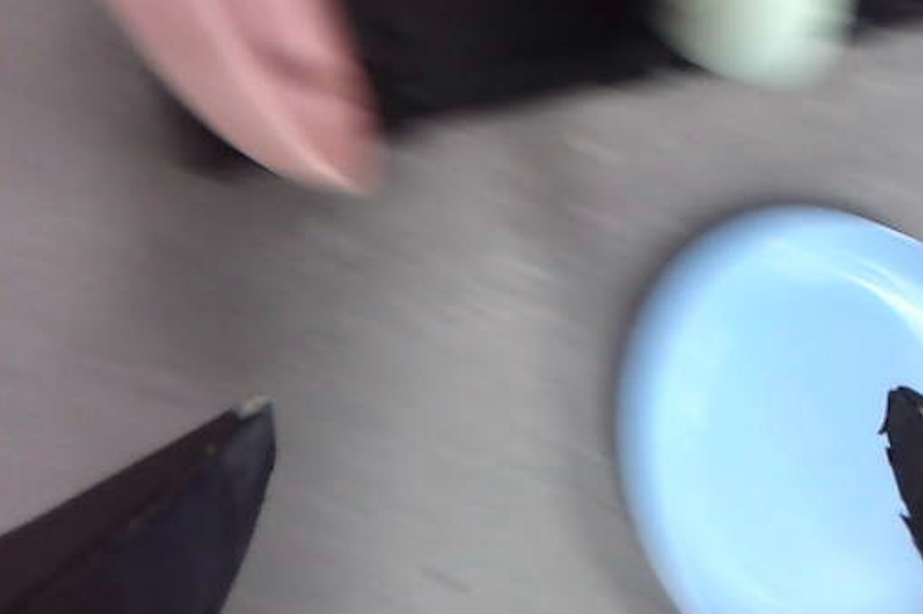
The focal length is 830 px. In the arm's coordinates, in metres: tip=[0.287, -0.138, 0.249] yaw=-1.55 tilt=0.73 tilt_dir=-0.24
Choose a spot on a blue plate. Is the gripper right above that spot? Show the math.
Blue plate: at (834, 419)
Going straight down, the gripper lands at: (458, 481)
Error right in the image ≈ 0.168 m
Error up in the image ≈ 0.029 m
Image right, in the arm's axes = (cos(yaw), sin(yaw)) = (cos(-1.55), sin(-1.55)) = (0.021, -1.000)
Image up, in the arm's axes = (-sin(yaw), cos(yaw)) = (1.000, 0.021)
Move = error right · image right + error up · image up = 0.168 · (0.021, -1.000) + 0.029 · (1.000, 0.021) = (0.033, -0.167) m
Goal = tip + move = (0.287, -0.138) + (0.033, -0.167) = (0.320, -0.305) m
Length of the move = √(0.033² + (-0.167)²) = 0.170 m
Lined up (within 0.02 m)? 0.170 ≥ 0.02, so no
